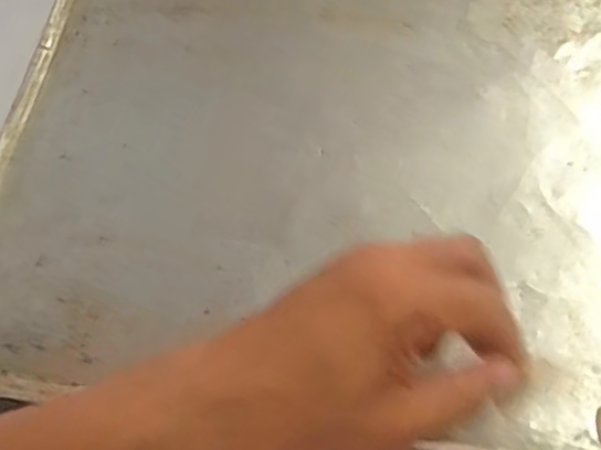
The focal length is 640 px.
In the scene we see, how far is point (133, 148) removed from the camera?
0.429 m

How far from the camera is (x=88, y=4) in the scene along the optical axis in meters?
0.470

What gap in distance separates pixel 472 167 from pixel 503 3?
124 mm

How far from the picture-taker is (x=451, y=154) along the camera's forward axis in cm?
39.9

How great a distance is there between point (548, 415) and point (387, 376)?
0.128m

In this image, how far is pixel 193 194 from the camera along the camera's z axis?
414 millimetres

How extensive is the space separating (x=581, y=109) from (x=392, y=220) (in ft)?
0.477

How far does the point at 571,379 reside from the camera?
1.115 feet

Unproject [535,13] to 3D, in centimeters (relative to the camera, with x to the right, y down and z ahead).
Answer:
(16.2, -14.6, 41.9)

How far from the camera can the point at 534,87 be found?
408 mm

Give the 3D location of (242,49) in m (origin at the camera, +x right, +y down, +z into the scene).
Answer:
(-0.041, -0.128, 0.450)

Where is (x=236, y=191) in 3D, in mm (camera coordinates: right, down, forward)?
(-40, -23, 411)

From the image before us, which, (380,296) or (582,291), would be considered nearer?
(380,296)

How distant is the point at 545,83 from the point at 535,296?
14.4 centimetres

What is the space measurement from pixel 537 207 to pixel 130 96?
0.281 meters

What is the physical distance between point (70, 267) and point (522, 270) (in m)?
0.269

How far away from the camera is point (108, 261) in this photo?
398 millimetres

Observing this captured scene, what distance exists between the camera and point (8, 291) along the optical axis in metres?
0.393

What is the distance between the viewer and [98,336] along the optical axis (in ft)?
1.238
